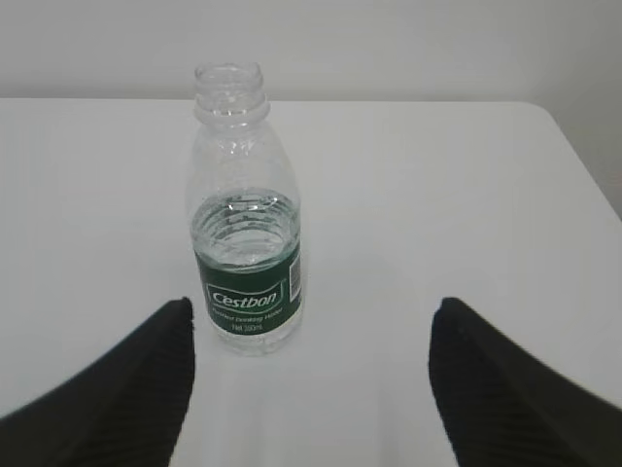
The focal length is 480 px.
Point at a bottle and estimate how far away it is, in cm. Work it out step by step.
Pixel: (243, 198)
Opposite edges: (187, 210), (299, 208)
Apparent size = sqrt((299 - 187)^2 + (210 - 208)^2) = 112 px
Physical size: about 5.8 cm
Distance = focal length * physical size / apparent size = 480 * 5.8 / 112 = 24.9 cm
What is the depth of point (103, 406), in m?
0.074
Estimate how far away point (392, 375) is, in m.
0.291
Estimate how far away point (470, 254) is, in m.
0.368
